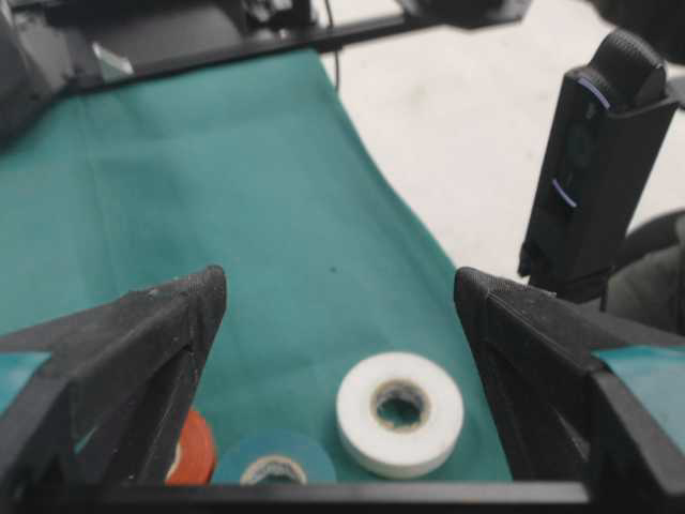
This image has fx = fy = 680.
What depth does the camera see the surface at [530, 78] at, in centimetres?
It's about 206.1 centimetres away.
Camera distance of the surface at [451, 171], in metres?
About 1.773 metres from the camera.
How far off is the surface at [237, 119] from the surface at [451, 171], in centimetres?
121.3 centimetres
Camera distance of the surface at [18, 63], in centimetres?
Looks like 61.0 centimetres.
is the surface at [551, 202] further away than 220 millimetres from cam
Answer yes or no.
Yes
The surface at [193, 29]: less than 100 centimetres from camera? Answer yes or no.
Yes
